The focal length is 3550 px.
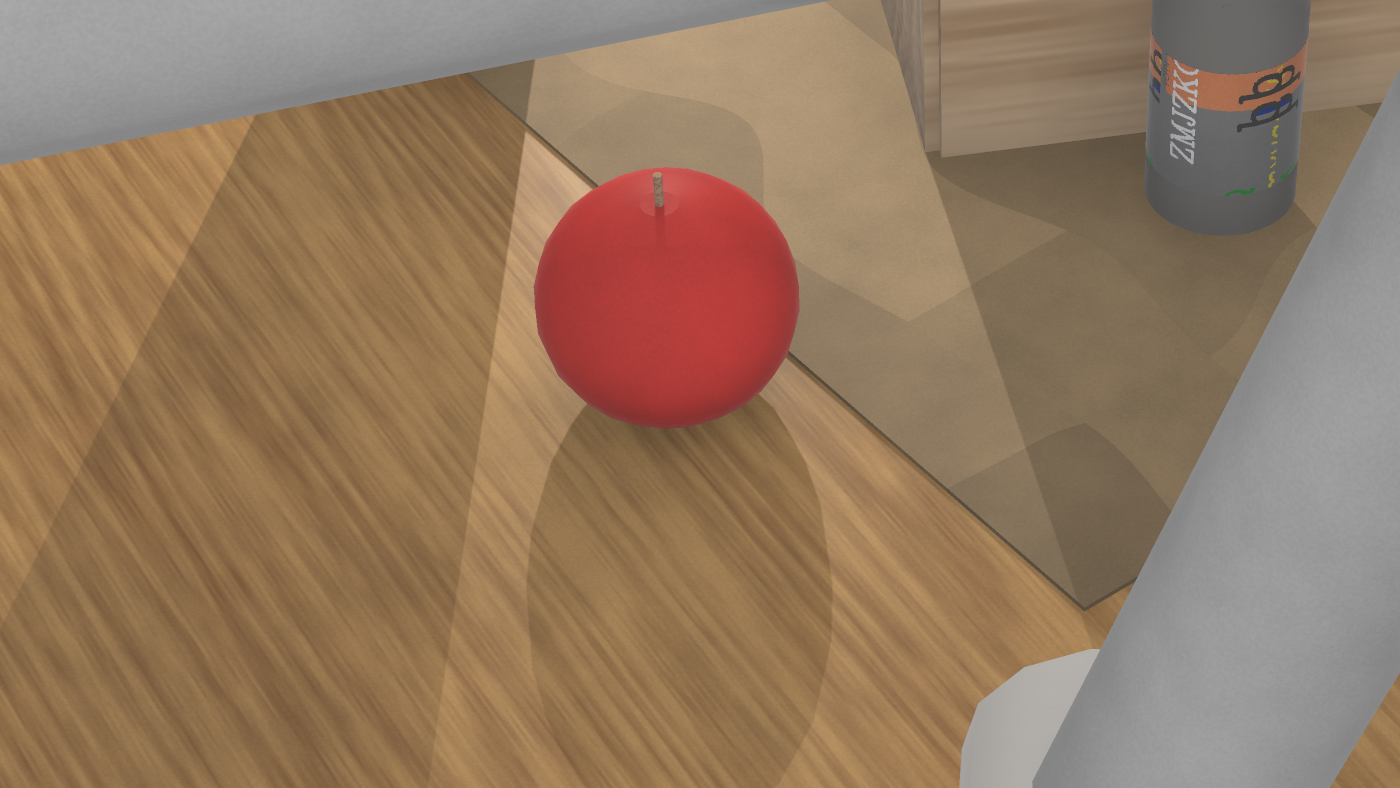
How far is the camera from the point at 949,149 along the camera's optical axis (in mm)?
1070

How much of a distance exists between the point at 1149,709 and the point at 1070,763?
3.3 cm

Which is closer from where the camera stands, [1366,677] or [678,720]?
[1366,677]

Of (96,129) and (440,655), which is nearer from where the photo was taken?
(96,129)

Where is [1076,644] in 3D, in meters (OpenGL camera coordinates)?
(0.098, -0.065, -0.925)

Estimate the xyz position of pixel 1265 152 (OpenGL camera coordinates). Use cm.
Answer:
(16.3, 6.9, -102.0)

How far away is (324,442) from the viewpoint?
0.996m

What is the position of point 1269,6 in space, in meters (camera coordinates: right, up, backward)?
(0.159, 0.108, -0.990)

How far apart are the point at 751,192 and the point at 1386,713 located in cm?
26.8

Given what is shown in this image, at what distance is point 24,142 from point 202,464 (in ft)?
1.574

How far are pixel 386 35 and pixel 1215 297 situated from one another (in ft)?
1.785

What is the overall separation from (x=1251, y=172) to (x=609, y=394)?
204mm

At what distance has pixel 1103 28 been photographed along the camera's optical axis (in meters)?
1.047

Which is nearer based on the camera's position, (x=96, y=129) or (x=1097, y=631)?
(x=96, y=129)

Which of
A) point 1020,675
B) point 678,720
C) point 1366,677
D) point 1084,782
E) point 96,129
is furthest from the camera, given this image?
point 678,720

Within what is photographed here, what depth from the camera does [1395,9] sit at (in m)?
1.057

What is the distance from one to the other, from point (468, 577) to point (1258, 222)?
10.25 inches

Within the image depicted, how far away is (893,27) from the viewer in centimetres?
111.0

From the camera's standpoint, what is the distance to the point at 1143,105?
3.508 feet

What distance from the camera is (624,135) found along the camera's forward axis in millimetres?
1088

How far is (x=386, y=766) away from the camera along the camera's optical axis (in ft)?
2.971

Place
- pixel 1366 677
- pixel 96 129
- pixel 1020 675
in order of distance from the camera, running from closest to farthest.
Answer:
pixel 96 129
pixel 1366 677
pixel 1020 675

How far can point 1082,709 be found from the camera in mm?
708
